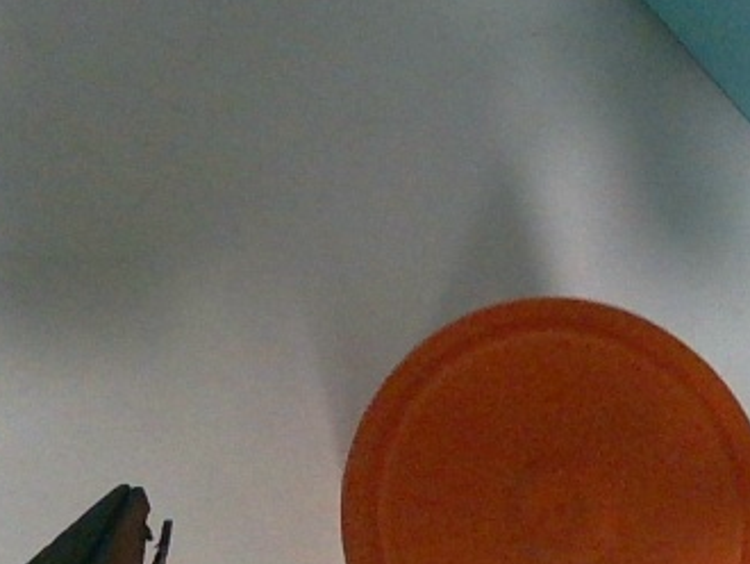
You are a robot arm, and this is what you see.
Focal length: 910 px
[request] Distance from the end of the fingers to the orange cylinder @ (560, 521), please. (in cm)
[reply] 1.3 centimetres
